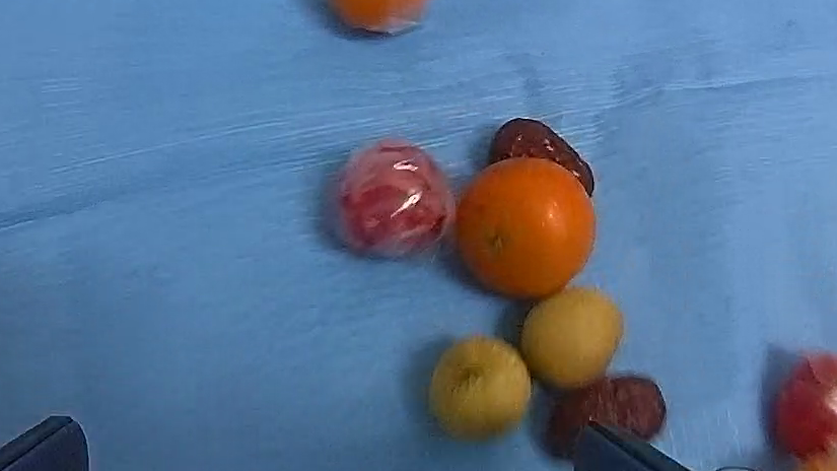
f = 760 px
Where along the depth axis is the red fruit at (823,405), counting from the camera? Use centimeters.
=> Depth: 17.9 cm.
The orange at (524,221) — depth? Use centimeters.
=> Roughly 18.7 cm from the viewpoint.
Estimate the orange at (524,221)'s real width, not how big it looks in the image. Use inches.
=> Roughly 1.5 in.
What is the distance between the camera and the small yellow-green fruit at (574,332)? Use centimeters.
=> About 18.6 cm from the camera.
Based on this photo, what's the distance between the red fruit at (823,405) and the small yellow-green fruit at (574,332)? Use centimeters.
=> approx 8.1 cm
